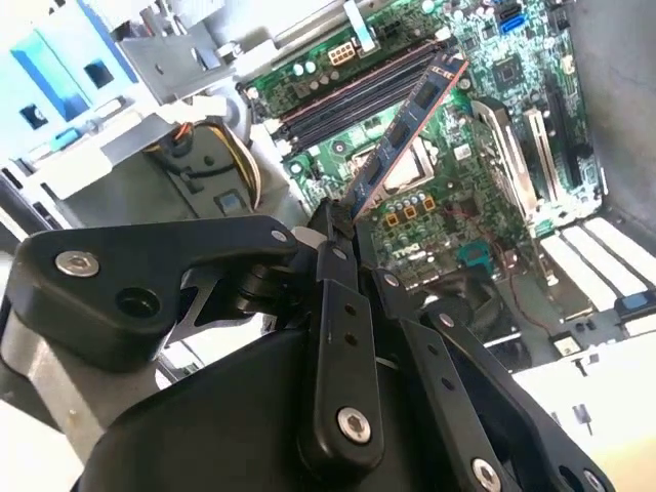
In this picture, how far from the camera is the ram at pixel column 410, row 123? I need it in meters.
Answer: Approx. 0.148 metres
Checking: how far is the surface at column 426, row 18 from my camera right now? I need it in meters.
Answer: Approx. 0.305 metres
How much distance lies between the ram at pixel column 410, row 123 and the green motherboard at pixel column 492, row 165, point to point? I need it in meters.
Answer: Approx. 0.194 metres
Checking: how far is the surface at column 597, row 327 from the surface at column 462, row 281? I need it in meters.
Answer: Approx. 0.101 metres
Compute the depth of the surface at column 531, row 253 in camera coordinates. I need it in meters.
Answer: Approx. 0.337 metres
